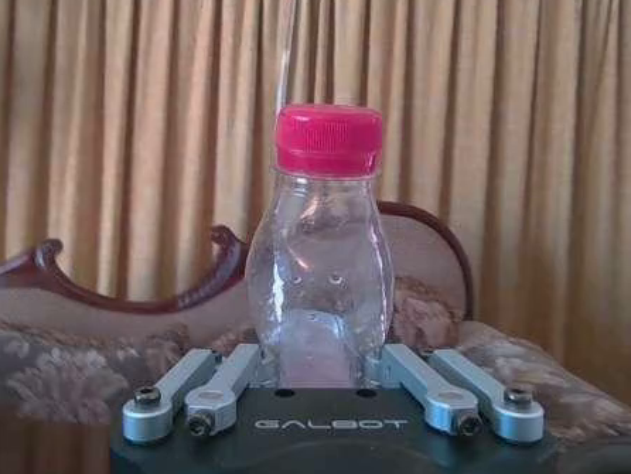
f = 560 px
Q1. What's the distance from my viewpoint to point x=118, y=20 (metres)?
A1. 2.220 metres

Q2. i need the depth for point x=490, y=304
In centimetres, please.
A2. 237.4 centimetres

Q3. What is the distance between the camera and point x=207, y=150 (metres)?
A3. 2.273 metres

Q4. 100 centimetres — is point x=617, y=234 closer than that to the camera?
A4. no

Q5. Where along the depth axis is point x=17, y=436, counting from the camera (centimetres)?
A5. 55.4 centimetres

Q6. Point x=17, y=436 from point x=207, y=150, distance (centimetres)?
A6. 181.5 centimetres

